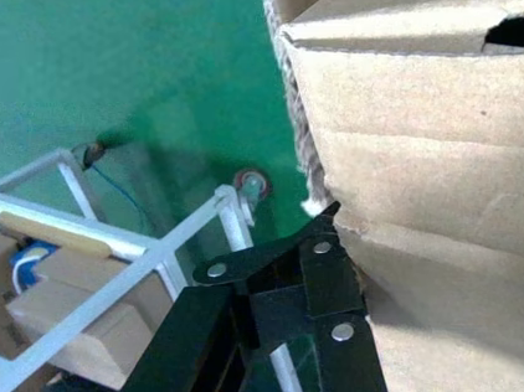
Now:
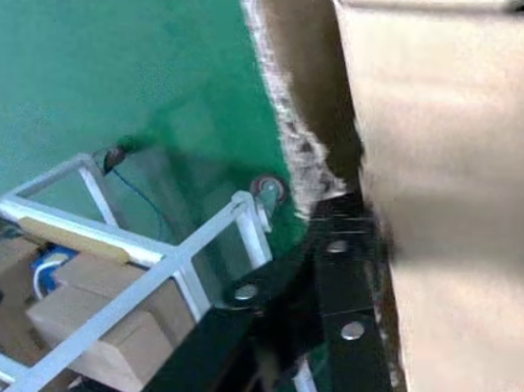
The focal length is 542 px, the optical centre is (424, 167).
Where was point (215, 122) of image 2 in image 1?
[197, 116]
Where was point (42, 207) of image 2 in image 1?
[21, 202]
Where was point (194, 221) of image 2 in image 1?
[176, 215]
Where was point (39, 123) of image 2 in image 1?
[15, 119]
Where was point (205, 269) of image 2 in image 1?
[188, 262]
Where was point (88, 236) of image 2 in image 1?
[69, 230]
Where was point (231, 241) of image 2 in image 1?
[214, 234]
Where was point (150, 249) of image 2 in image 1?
[133, 243]
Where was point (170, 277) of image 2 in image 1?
[153, 270]
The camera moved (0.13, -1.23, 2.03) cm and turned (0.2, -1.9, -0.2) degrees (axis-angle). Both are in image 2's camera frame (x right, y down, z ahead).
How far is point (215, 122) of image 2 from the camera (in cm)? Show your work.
Match in image 1: (197, 116)
Lens distortion: small
With the camera's turn undone = (197, 116) rotated by (-0.2, 1.9, 0.2) degrees = (218, 118)
Shift in y = 118 − 122 = -4 px, too small to triangulate
Estimated depth ≈ 163.0 cm
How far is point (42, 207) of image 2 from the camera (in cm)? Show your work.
Match in image 1: (21, 202)
Lens distortion: too large to triangulate
Estimated depth ≈ 151.0 cm
